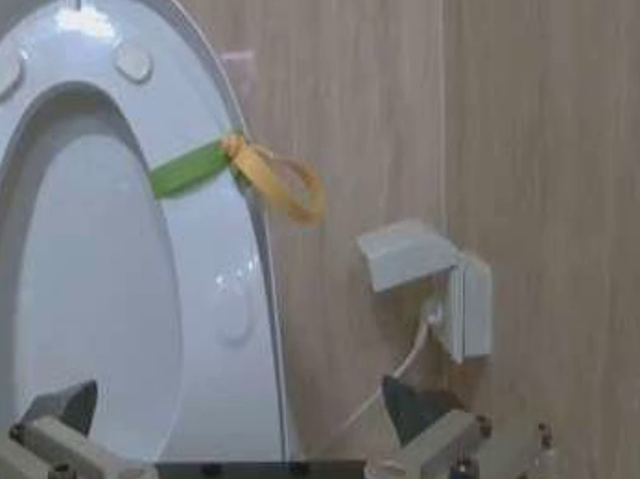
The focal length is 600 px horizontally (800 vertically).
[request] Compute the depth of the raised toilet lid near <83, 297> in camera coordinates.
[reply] Roughly 23.2 in from the viewpoint.
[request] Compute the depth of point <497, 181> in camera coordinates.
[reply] Roughly 31.1 in from the viewpoint.
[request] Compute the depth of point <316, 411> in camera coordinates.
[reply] Roughly 37.9 in from the viewpoint.
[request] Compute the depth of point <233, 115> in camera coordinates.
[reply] Roughly 22.4 in from the viewpoint.
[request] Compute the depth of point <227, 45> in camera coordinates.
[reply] Roughly 34.0 in from the viewpoint.
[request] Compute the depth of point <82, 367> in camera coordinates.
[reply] Roughly 23.2 in from the viewpoint.
